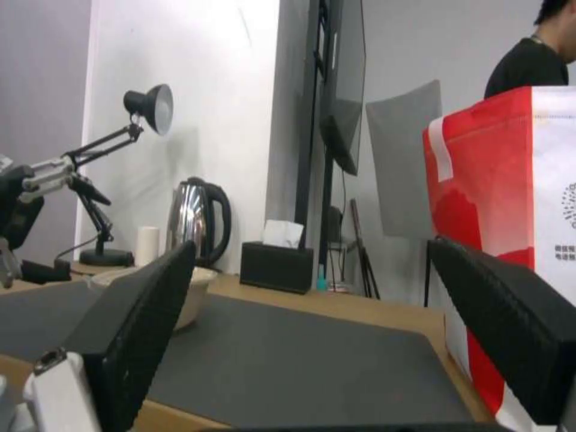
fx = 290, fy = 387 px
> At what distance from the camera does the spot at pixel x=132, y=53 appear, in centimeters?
About 113.5 cm
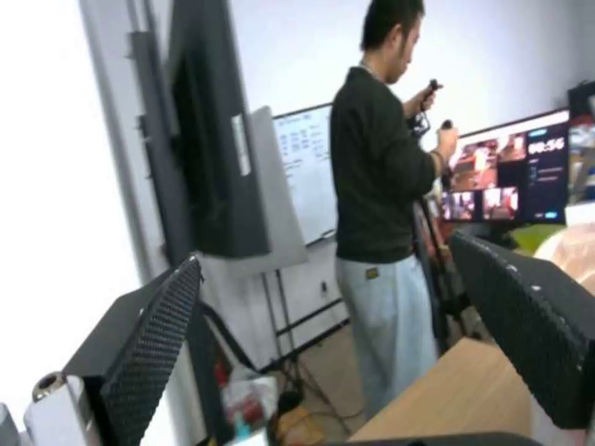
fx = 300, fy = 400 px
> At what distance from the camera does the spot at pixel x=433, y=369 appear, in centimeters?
About 83.3 cm
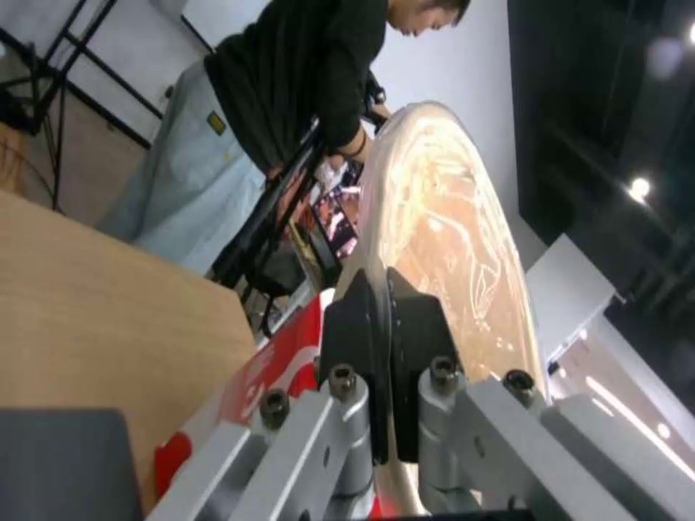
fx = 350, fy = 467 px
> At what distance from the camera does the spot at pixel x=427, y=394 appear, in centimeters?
About 9.2 cm
